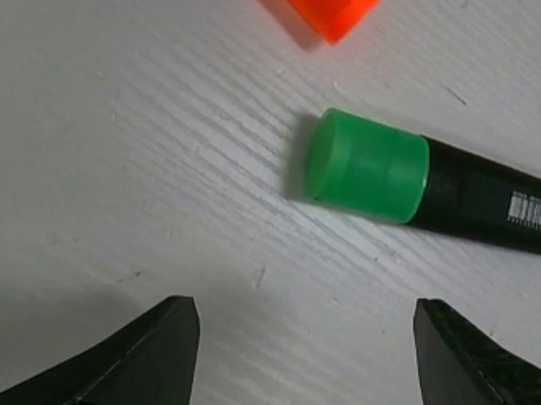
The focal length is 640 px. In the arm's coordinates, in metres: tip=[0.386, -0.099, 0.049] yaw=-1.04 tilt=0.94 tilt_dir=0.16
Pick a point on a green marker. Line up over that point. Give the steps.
Green marker: at (374, 169)
Where the gripper would land: (251, 294)
Error right in the image ≈ 0.031 m
Error up in the image ≈ 0.034 m
Image right, in the arm's axes = (cos(yaw), sin(yaw)) = (cos(-1.04), sin(-1.04)) = (0.506, -0.862)
Image up, in the arm's axes = (-sin(yaw), cos(yaw)) = (0.862, 0.506)
Move = error right × image right + error up × image up = 0.031 × (0.506, -0.862) + 0.034 × (0.862, 0.506) = (0.045, -0.010) m
Target = tip + move = (0.386, -0.099) + (0.045, -0.010) = (0.431, -0.109) m
Distance to move = √(0.045² + (-0.010)²) = 0.046 m
Lined up already (within 0.02 m)? 0.046 ≥ 0.02, so no
